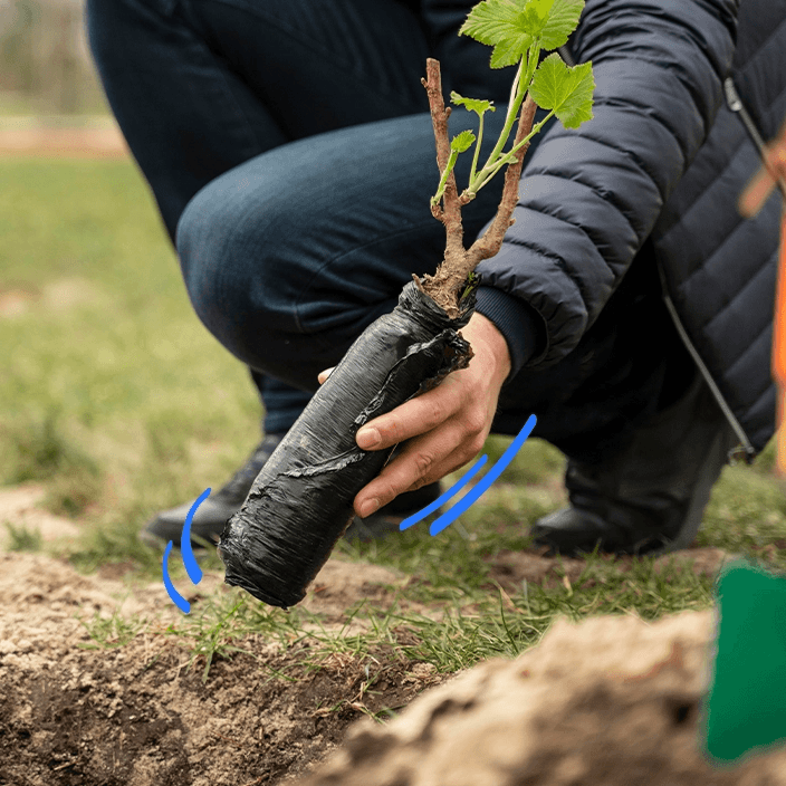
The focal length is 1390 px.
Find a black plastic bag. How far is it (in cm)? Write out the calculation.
Location: (332, 449)
Opposite edges: (245, 587), (470, 288)
Apparent size = √((470 − 245)² + (587 − 288)²) = 374 px
True size ≈ 23.3 cm
Depth = focal length × true size ÷ apparent size = 1390 × 23.3 ÷ 374 = 86.6 cm
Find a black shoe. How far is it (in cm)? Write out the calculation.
Location: (645, 485)
Opposite edges: (554, 552), (726, 420)
Apparent size = √((726 − 554)² + (552 − 420)²) = 217 px
True size ≈ 19.3 cm
Depth = focal length × true size ÷ apparent size = 1390 × 19.3 ÷ 217 = 123.6 cm
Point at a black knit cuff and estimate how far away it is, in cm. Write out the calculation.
Location: (513, 324)
Opposite edges: (489, 287), (533, 356)
Apparent size = √((533 − 489)² + (356 − 287)²) = 82 px
True size ≈ 5.4 cm
Depth = focal length × true size ÷ apparent size = 1390 × 5.4 ÷ 82 = 91.5 cm
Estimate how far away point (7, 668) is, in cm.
99.5
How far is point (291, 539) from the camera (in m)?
0.872
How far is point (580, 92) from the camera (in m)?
0.823
